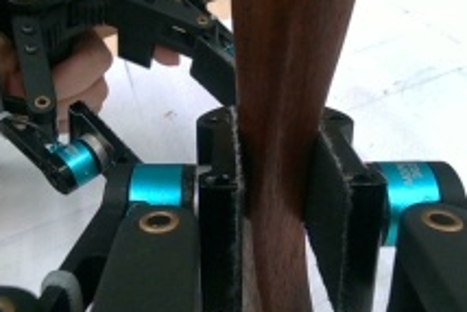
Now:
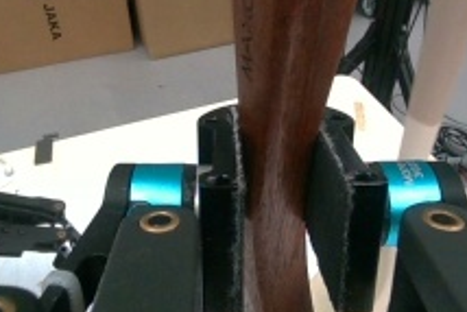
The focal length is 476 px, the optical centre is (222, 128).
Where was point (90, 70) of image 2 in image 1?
hidden
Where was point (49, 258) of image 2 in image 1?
[170, 95]
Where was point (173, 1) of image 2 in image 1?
out of view
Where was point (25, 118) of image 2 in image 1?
hidden
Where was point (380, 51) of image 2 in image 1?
out of view
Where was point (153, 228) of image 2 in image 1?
on the gripper
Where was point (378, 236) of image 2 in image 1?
on the gripper
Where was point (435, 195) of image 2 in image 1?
on the gripper
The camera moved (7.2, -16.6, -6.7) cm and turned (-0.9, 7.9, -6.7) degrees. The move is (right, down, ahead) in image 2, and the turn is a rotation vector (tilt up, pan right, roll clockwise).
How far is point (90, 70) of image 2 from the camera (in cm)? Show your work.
Same point in image 1: hidden, so can't triangulate
Estimated depth: about 187.6 cm
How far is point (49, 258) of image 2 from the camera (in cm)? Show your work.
Same point in image 1: (170, 95)
Lens distortion: small
With the camera's turn undone = (170, 95) rotated by (0.9, -7.9, 6.7) degrees = (107, 77)
Parallax in y = 77 - 258 = -181 px
Pixels from centre = 77 - 128 = -51 px
Depth = (focal length * move down - pixels from centre * move ahead) / parallax = (476 * (-16.6) - (-51) * (-6.7)) / (-181) = (-7901.6 - 341.7) / (-181) = -8243.3 / (-181) = 45.5 cm
